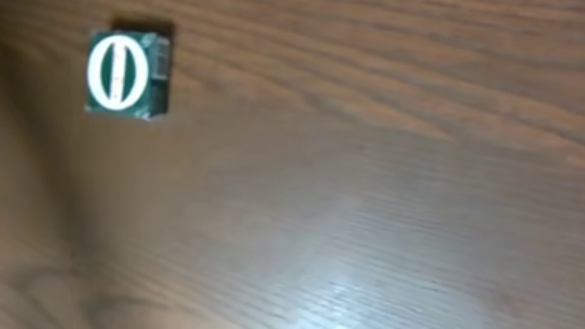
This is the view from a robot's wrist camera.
- What width must the gripper clear to close on the green-and-white box? Report lengths in metres.
- 0.067 meters
- From where this photo was taken, how far away is the green-and-white box? Report lengths in metres.
- 0.380 meters
